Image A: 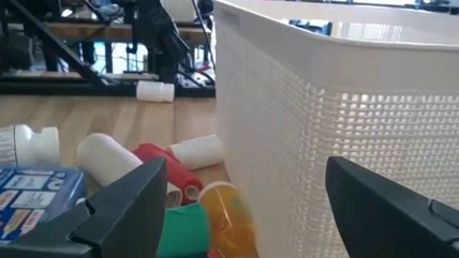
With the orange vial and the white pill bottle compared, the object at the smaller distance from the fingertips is the orange vial.
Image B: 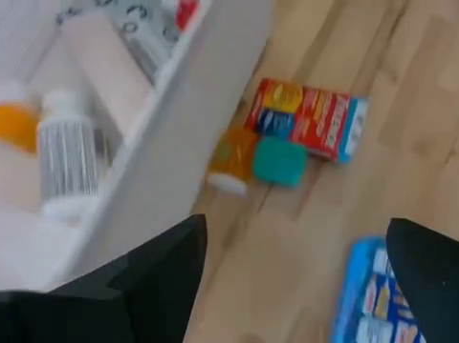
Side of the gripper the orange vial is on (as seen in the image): left
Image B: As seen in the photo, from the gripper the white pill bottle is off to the left.
